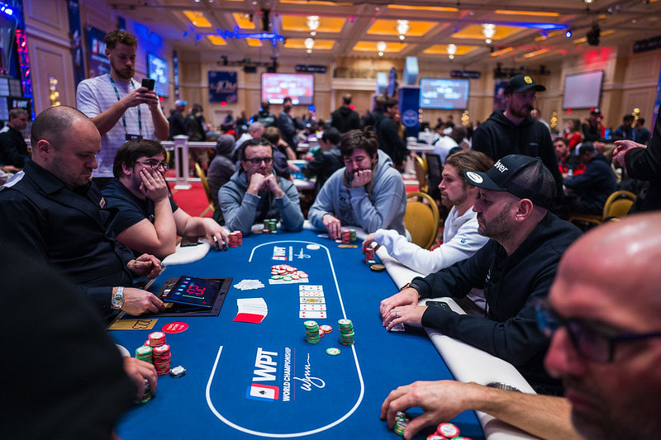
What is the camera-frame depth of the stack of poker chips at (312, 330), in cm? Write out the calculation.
Edge pixels: (310, 320), (313, 344)
Physical span parallel to the image plane ≈ 8.2 cm
Apparent span = √((313 - 310)² + (344 - 320)²) = 24 px
Focal length ≈ 410 px
Depth = focal length × physical span / apparent span = 410 × 8.2 / 24 = 140.1 cm
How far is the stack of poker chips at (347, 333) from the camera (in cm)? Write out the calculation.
Edge pixels: (344, 318), (347, 345)
Physical span parallel to the image plane ≈ 9.4 cm
Apparent span = √((347 - 344)² + (345 - 318)²) = 27 px
Depth = focal length × physical span / apparent span = 410 × 9.4 / 27 = 142.7 cm
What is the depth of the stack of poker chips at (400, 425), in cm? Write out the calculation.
Edge pixels: (404, 412), (396, 433)
Physical span parallel to the image plane ≈ 5.7 cm
Apparent span = √((404 - 396)² + (433 - 412)²) = 22 px
Depth = focal length × physical span / apparent span = 410 × 5.7 / 22 = 106.2 cm
